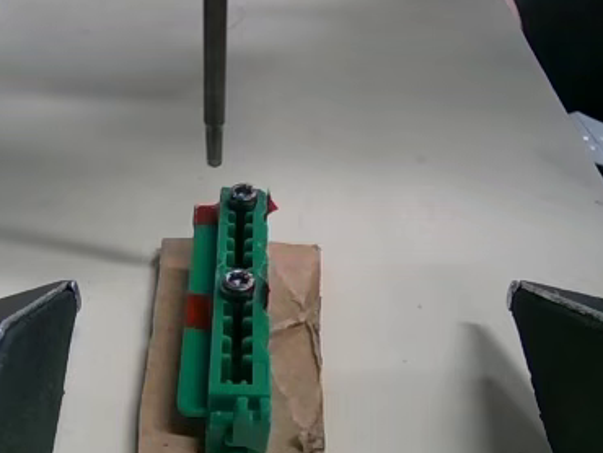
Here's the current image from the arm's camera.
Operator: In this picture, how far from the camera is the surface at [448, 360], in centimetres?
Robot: Roughly 10.9 cm.
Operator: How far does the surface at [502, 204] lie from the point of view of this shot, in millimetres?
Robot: Roughly 140 mm.
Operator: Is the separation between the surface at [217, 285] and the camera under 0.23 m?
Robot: Yes.
